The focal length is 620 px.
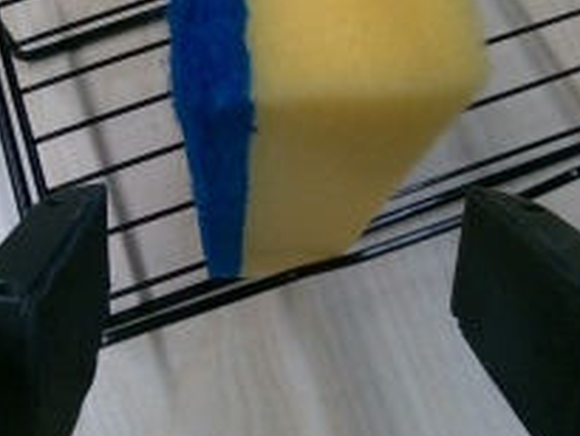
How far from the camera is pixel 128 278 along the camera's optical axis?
20.0cm

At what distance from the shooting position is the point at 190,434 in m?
0.19

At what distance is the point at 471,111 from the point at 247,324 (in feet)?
0.36

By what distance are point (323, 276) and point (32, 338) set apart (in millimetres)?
143

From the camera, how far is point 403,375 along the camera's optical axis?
0.20 metres

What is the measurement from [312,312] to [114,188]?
8.0cm

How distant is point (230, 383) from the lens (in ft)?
0.63

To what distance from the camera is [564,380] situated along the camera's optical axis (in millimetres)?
79

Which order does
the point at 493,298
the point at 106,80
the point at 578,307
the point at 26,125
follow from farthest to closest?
the point at 106,80 → the point at 26,125 → the point at 493,298 → the point at 578,307

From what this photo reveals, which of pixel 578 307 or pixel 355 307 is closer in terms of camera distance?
pixel 578 307

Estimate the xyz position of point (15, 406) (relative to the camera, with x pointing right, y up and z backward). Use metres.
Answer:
(-0.032, -0.022, -0.069)

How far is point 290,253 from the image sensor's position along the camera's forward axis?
136 mm

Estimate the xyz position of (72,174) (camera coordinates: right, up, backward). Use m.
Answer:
(-0.077, 0.015, -0.210)

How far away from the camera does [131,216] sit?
20.7 centimetres

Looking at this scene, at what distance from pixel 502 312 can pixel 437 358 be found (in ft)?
0.36

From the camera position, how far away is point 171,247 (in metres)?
0.20

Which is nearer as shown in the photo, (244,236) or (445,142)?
(244,236)
